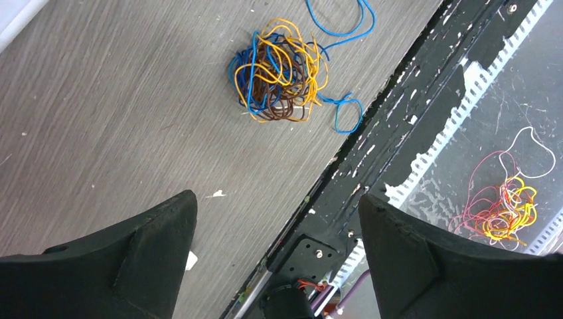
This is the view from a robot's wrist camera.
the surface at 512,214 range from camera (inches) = 18.9
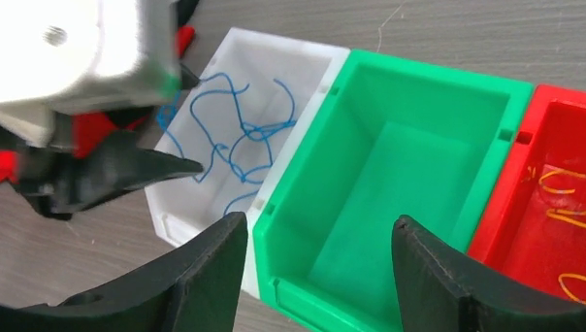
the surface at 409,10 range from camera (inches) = 15.1
